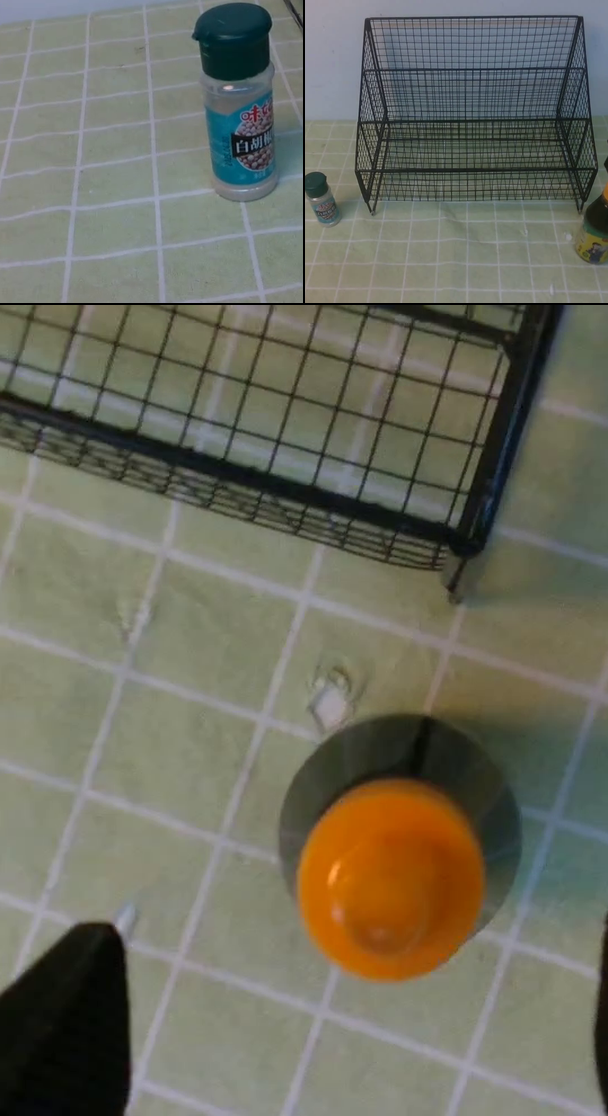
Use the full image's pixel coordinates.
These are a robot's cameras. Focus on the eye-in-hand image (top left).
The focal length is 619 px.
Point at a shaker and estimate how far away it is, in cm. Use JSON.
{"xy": [241, 103], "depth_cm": 30.3}
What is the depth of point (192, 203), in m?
0.350
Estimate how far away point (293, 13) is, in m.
0.504
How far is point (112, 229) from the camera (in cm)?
34.1
